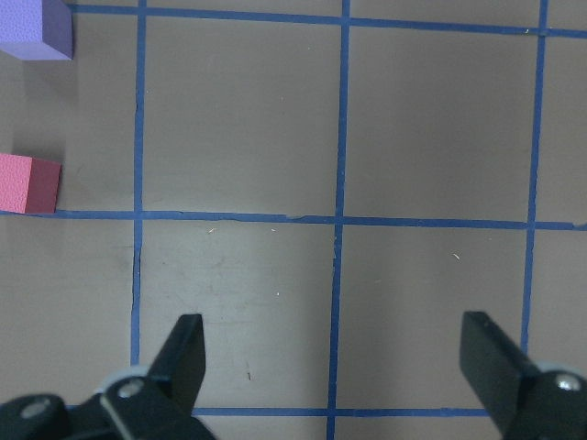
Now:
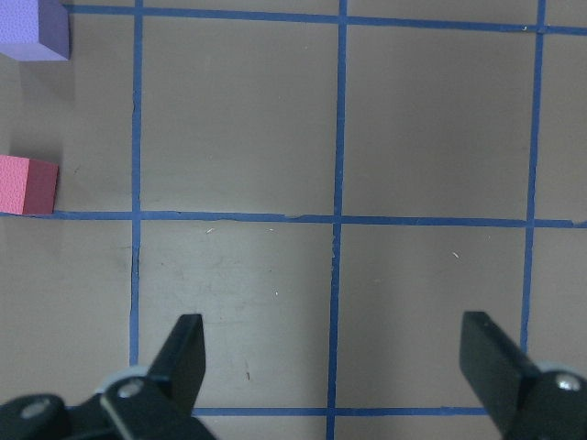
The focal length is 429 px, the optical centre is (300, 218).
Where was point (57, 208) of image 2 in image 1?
[59, 207]
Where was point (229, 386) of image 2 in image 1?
[230, 386]
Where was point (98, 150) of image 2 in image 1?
[101, 150]
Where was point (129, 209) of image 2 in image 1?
[131, 208]
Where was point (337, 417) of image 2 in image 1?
[337, 418]
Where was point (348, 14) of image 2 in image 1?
[351, 15]
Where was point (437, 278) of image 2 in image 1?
[438, 279]
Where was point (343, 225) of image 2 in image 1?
[344, 226]
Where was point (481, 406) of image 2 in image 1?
[481, 407]
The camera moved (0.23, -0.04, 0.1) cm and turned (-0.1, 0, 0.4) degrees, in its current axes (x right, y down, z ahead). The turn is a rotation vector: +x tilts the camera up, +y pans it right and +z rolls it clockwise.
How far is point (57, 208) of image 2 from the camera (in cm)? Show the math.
In image 1: (59, 207)
Lens distortion: small
Without the rotation = (59, 207) rotated by (0.1, 0, -0.4) degrees = (59, 208)
Shift in x = 59 - 57 = 2 px, too small to triangulate
Depth ~ 50.3 cm
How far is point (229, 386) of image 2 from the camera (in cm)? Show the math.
In image 1: (230, 386)
Lens distortion: small
Without the rotation = (230, 386) rotated by (0.1, 0, -0.4) degrees = (231, 386)
Shift in x = 231 - 229 = 2 px, too small to triangulate
Depth ~ 52.2 cm
